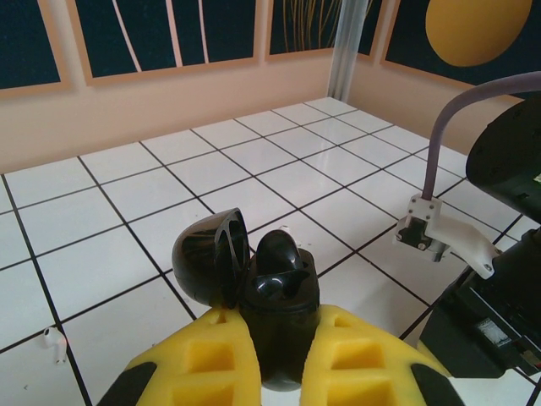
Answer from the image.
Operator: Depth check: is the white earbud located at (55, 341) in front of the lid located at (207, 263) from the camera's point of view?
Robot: No
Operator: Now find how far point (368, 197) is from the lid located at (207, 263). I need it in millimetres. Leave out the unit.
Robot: 451
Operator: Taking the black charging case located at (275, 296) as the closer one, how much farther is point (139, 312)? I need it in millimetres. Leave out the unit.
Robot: 226
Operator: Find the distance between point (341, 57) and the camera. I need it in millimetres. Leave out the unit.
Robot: 819
